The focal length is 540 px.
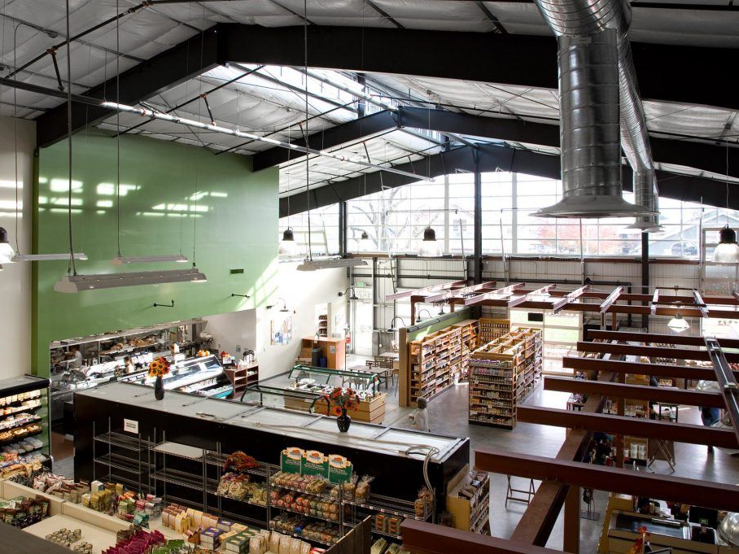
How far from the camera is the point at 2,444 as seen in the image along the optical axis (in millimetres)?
9967

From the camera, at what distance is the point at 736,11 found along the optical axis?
12.7 ft

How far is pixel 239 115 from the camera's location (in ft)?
39.3

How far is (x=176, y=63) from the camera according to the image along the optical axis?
880 cm

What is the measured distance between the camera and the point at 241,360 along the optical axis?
15.7 metres

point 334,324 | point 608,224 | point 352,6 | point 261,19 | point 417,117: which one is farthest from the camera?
point 334,324

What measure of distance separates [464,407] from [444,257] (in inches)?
276

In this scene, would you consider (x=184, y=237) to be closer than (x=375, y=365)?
Yes

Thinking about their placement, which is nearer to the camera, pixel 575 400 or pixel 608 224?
pixel 575 400

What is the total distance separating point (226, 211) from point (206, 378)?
455 cm

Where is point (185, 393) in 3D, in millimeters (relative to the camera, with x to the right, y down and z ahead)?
(-2953, 1866, 8668)

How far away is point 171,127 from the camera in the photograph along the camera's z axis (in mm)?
12171

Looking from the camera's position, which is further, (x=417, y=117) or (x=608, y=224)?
(x=608, y=224)

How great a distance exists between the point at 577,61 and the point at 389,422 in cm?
1053

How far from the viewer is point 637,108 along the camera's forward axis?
192 inches

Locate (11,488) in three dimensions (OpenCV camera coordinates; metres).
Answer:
(-4.15, 2.46, 6.31)

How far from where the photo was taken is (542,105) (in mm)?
8696

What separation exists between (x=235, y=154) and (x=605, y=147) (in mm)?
12948

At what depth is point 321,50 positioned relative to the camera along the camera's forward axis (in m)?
7.38

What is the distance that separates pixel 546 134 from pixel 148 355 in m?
10.8

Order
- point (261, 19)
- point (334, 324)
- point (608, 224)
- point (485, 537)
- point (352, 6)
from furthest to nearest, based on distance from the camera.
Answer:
point (334, 324)
point (608, 224)
point (261, 19)
point (352, 6)
point (485, 537)

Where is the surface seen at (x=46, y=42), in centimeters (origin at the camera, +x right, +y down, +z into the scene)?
(-455, -331, 766)

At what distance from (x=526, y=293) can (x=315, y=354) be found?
888 cm
